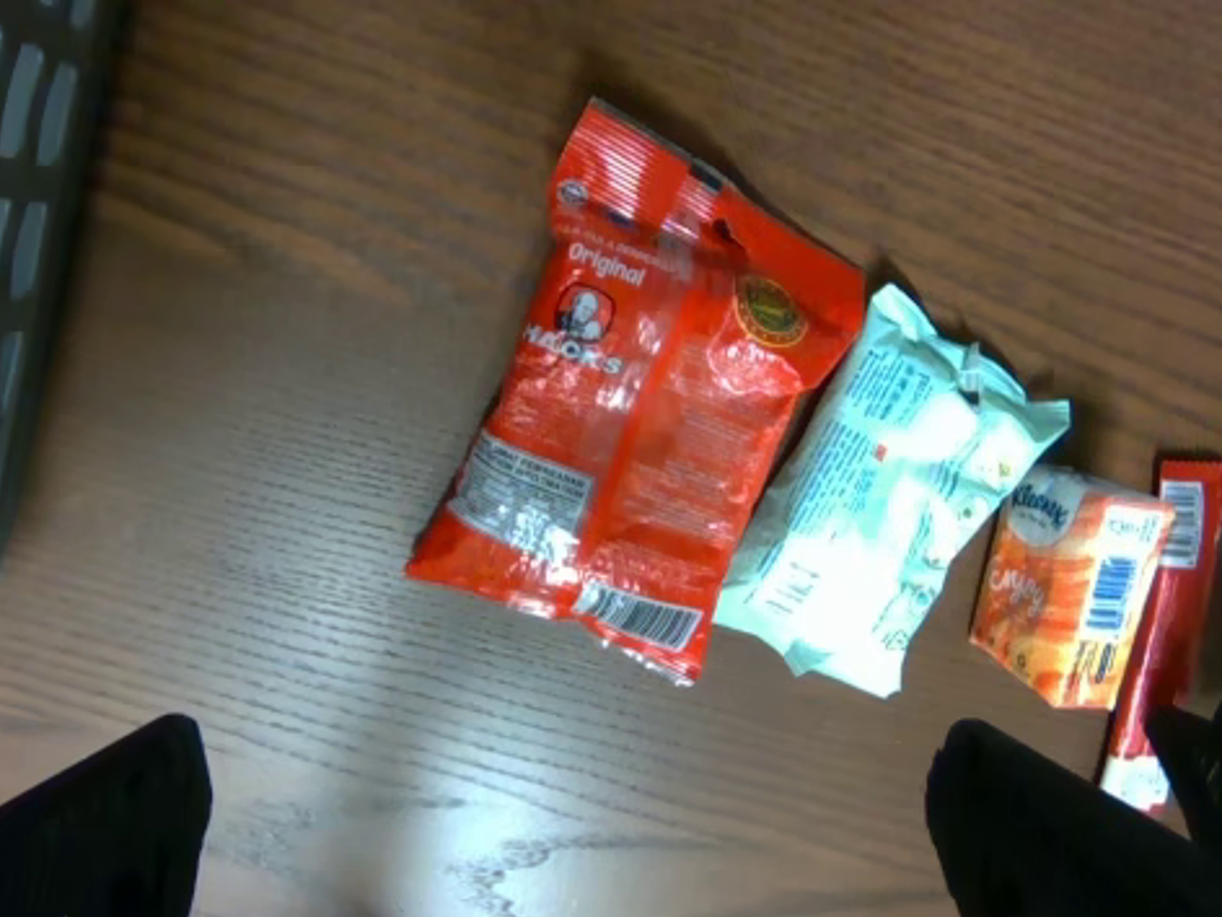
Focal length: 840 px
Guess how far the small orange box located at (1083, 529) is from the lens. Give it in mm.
271 mm
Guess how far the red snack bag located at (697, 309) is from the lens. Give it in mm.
258 mm
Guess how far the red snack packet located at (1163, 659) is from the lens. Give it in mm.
325 mm
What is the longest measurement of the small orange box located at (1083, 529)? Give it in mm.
74 mm
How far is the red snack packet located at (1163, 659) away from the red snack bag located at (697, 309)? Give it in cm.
23.9 cm
